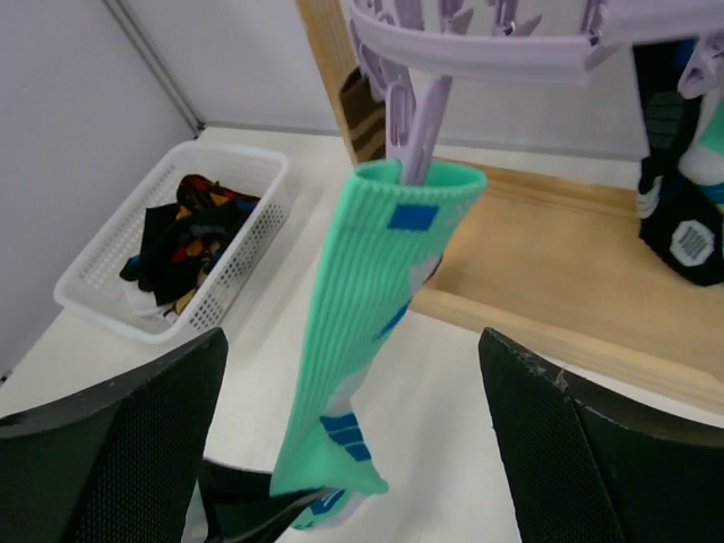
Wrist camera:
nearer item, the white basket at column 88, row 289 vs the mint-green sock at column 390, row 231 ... The mint-green sock.
